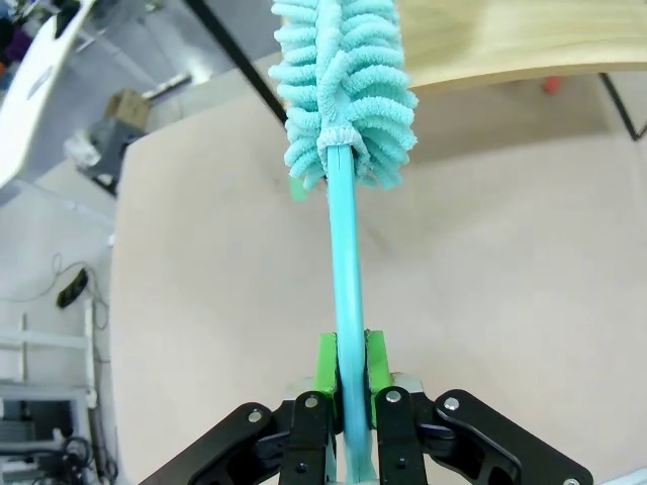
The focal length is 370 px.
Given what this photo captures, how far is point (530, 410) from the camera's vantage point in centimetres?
31.7

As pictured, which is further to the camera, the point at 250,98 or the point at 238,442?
the point at 250,98

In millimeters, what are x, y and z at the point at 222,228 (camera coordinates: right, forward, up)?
(-143, 486, 27)

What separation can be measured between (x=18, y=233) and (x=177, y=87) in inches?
75.80

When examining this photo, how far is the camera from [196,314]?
1.531 feet

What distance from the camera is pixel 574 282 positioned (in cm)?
33.3

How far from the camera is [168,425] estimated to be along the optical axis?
44.1cm

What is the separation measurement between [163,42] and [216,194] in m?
2.510

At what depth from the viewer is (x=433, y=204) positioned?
404 mm

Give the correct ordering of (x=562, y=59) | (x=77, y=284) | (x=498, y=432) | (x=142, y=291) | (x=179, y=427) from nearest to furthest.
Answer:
(x=498, y=432) → (x=562, y=59) → (x=179, y=427) → (x=142, y=291) → (x=77, y=284)

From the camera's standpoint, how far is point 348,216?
130 mm

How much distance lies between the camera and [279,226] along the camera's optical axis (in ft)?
1.506

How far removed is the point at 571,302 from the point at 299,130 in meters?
0.348

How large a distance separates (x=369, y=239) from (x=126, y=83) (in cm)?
276.1

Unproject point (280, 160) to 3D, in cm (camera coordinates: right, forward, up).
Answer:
(-6.4, 48.4, 12.0)

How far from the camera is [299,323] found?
1.377 feet

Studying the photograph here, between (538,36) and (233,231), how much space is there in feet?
1.380

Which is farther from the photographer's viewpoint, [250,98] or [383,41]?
[250,98]

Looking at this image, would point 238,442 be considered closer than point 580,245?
Yes

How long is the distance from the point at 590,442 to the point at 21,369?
306.1 cm

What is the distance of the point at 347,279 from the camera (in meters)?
0.127

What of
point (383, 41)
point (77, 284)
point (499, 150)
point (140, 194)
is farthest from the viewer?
point (77, 284)

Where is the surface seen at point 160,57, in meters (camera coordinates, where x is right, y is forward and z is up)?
(-1.203, 2.192, 1.375)
